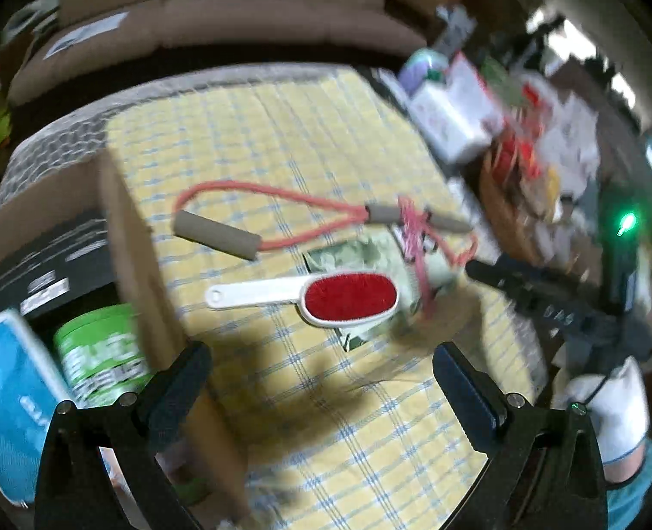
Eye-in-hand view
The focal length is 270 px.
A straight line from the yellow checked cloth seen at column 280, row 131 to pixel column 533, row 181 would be 425 millimeters long.
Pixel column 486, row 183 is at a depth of 426 millimeters.
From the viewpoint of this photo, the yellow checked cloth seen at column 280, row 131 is 357 millimeters away.
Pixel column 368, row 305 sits 266 millimeters from the camera.
